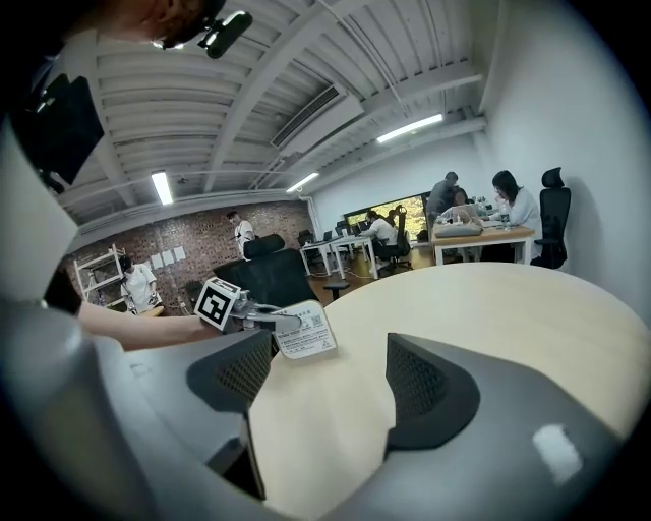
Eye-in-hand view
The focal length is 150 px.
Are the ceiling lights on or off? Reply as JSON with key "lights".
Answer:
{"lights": "on"}
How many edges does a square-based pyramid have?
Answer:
A square-based pyramid has eight edges.
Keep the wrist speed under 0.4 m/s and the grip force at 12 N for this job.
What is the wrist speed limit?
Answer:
0.4 m/s
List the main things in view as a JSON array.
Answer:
["round table", "gripper jaws", "office chairs", "desks", "people", "black-and-white square marker", "brick wall", "white shelf", "ceiling lights"]
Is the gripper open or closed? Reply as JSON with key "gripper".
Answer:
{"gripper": "open"}
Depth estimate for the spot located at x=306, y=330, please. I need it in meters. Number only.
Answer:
0.28
